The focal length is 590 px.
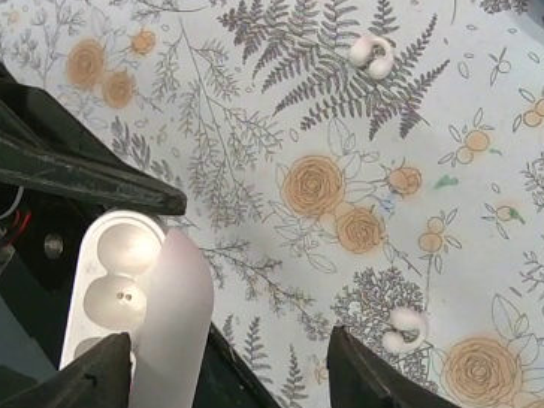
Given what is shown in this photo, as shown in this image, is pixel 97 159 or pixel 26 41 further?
pixel 26 41

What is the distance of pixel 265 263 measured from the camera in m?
0.382

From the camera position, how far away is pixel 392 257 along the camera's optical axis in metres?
0.349

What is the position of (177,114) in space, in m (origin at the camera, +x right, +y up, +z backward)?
(-0.068, 0.063, -0.422)

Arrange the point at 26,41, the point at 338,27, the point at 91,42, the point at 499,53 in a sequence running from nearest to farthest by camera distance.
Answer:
1. the point at 499,53
2. the point at 338,27
3. the point at 91,42
4. the point at 26,41

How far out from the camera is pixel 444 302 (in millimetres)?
334

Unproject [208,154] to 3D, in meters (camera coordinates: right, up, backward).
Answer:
(-0.044, 0.033, -0.408)

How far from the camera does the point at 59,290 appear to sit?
1.485ft

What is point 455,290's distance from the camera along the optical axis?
33.3 centimetres

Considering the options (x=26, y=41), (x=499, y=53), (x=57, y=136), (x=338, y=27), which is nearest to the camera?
(x=57, y=136)

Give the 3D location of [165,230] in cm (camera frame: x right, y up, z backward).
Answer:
(-2.8, -0.7, -15.2)

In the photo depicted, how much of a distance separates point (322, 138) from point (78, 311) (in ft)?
0.816

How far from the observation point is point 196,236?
405 millimetres

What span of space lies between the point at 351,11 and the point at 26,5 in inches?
11.20

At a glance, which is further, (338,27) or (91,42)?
(91,42)

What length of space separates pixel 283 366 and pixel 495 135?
7.29 inches

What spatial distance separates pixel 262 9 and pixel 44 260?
25.2cm

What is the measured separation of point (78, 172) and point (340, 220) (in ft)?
0.778

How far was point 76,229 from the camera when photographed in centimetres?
44.6

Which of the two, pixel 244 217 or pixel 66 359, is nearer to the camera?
pixel 66 359

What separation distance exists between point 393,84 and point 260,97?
0.285ft

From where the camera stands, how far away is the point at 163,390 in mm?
148

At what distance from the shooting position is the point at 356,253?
1.175 ft
